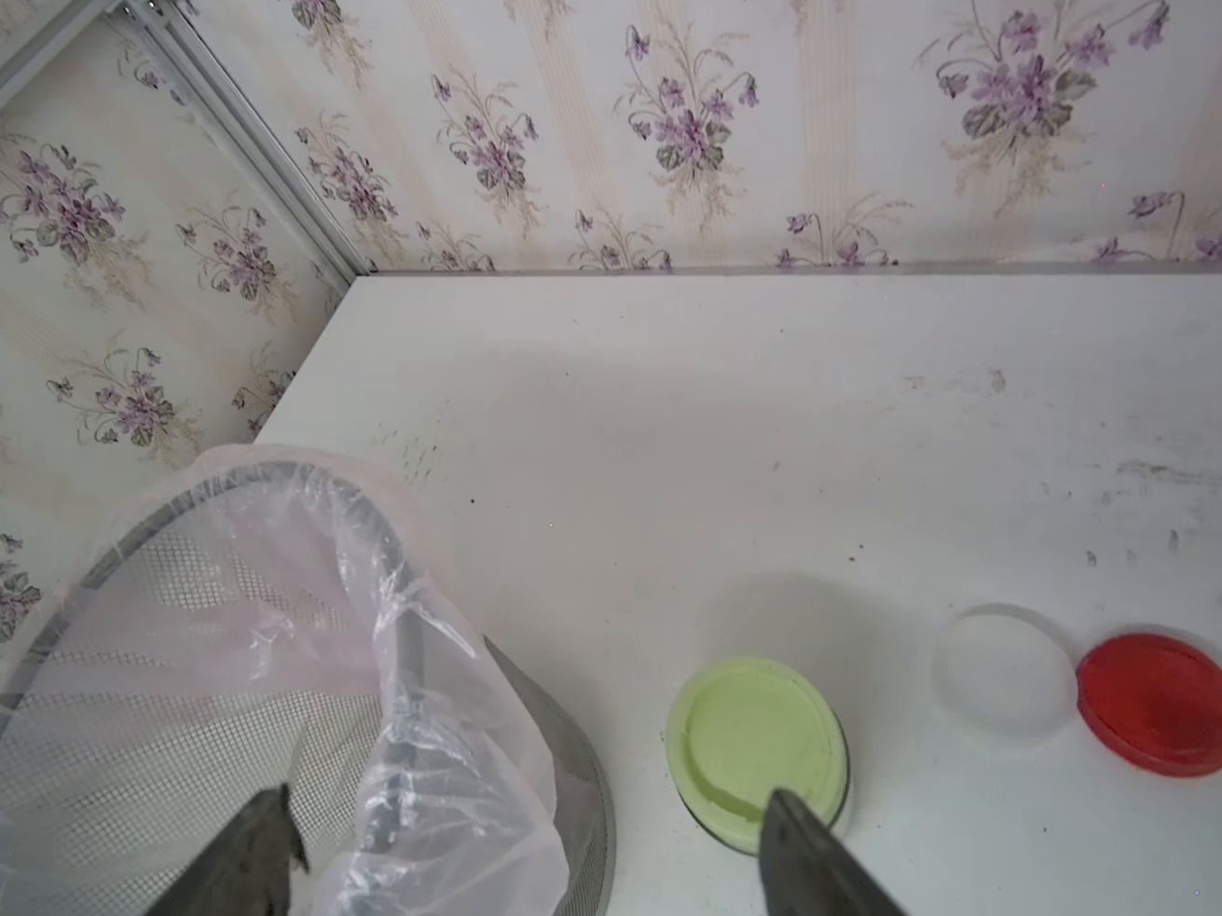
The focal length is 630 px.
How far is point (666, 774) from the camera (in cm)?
40.6
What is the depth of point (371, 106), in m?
0.68
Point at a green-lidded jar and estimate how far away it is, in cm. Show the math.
Location: (755, 747)
Endpoints: (673, 784), (838, 720)
Apparent span = √((838 - 673)² + (784 - 720)²) = 177 px
True span ≈ 8.0 cm
Distance from the camera = focal length × true span / apparent span = 630 × 8.0 / 177 = 28.5 cm
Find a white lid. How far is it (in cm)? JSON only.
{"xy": [1004, 670], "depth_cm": 35.1}
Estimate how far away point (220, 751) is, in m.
0.36
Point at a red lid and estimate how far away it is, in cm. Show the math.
Location: (1159, 703)
Endpoints: (1137, 766), (1183, 641)
Apparent span = √((1183 - 1137)² + (766 - 641)²) = 133 px
True span ≈ 6.6 cm
Distance from the camera = focal length × true span / apparent span = 630 × 6.6 / 133 = 31.3 cm
